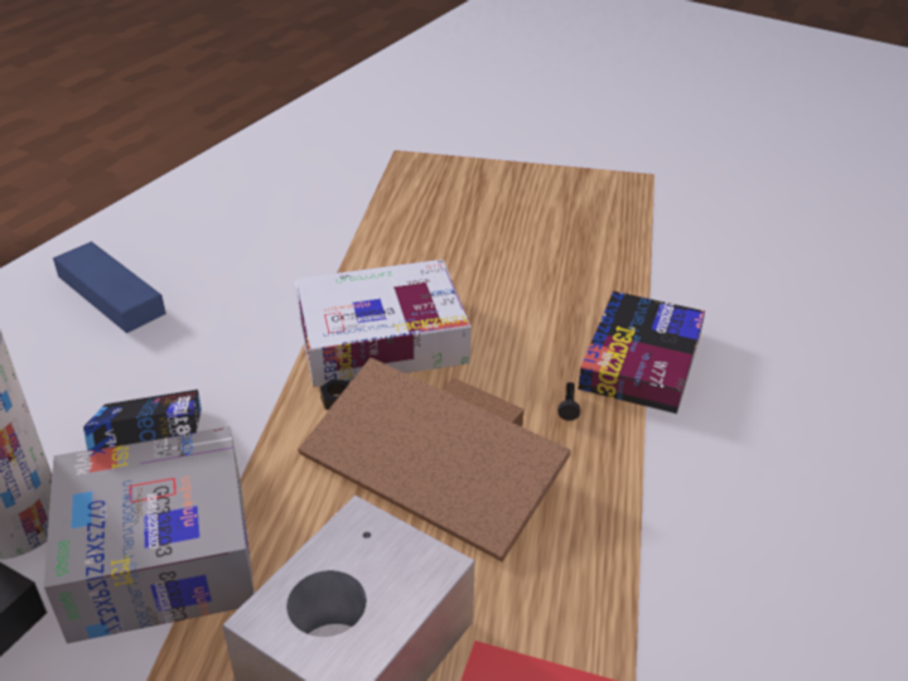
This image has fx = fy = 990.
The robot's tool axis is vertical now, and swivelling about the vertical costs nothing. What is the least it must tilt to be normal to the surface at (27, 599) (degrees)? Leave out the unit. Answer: 89
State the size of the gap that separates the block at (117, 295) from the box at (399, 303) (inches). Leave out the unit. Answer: 3.7
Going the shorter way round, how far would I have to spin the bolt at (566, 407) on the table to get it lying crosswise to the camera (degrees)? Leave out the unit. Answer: 83
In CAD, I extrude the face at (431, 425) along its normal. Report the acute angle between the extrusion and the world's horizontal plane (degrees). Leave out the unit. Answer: 74
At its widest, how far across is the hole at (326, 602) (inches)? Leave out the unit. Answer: 1.5
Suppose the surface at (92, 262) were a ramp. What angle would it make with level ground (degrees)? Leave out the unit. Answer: 0
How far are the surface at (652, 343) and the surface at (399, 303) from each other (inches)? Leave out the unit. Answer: 6.7
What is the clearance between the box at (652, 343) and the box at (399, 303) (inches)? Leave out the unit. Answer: 2.9
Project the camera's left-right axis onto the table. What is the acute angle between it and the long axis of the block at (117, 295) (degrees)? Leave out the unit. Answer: 45
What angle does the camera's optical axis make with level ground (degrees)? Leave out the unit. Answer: 39
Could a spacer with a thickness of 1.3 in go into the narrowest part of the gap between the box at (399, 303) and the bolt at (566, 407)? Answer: Yep
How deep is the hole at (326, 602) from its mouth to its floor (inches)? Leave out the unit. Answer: 1.7
